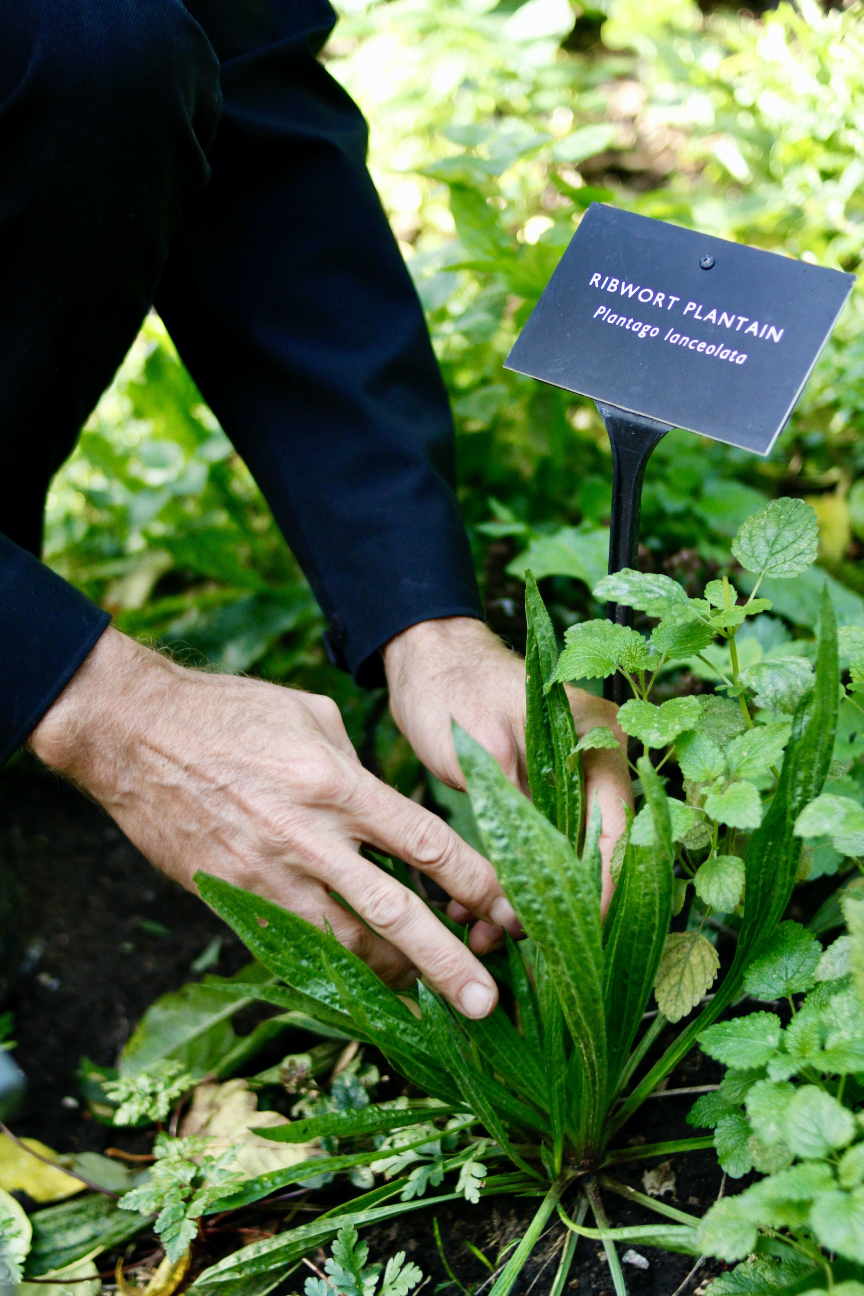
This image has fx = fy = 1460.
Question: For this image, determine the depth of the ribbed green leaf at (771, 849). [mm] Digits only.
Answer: 541

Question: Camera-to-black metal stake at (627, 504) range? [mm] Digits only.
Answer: 605

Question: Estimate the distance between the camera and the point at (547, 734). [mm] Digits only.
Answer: 588

